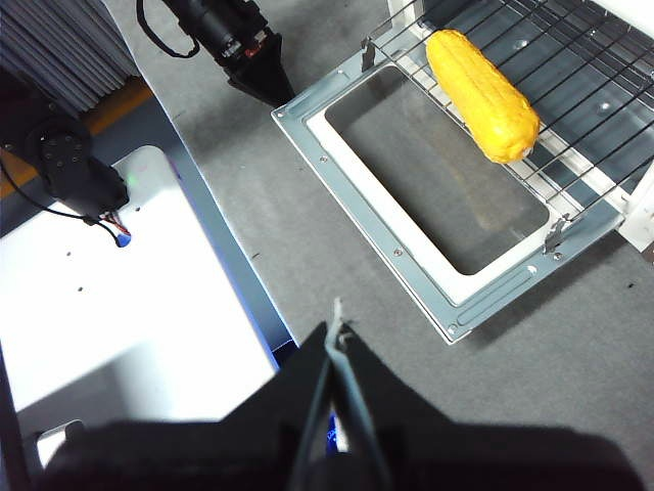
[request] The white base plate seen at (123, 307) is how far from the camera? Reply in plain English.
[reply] Somewhere near 47.1 cm.
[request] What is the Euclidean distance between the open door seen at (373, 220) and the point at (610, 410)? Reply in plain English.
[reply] roughly 22.8 cm
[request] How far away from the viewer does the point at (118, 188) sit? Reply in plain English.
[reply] I'd estimate 50.8 cm.
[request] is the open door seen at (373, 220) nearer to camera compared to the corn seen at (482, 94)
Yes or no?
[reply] No
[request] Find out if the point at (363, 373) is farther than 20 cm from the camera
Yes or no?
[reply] No
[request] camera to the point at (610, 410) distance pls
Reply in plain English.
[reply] Roughly 33.9 cm.
